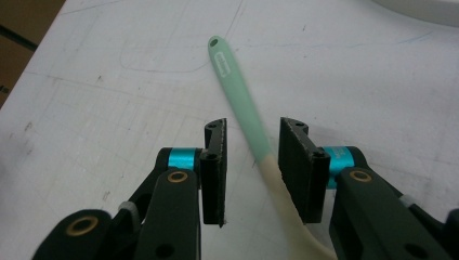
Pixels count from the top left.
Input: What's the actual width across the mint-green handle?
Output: 0.5 inches
